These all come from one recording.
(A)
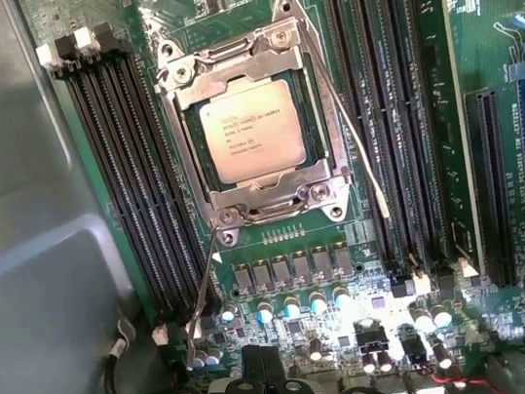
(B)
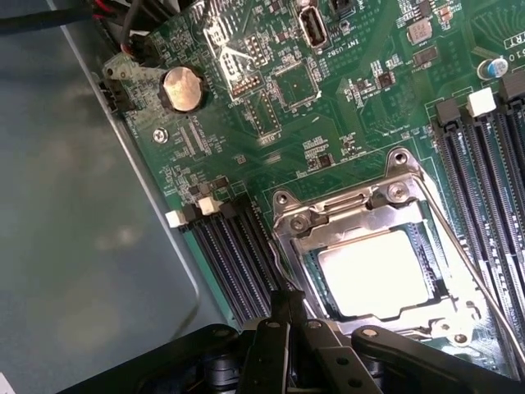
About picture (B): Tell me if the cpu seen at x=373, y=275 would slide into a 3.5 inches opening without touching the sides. yes
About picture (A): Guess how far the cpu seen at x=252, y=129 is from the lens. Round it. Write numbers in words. seven inches
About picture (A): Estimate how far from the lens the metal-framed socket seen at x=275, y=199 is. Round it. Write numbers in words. seven inches
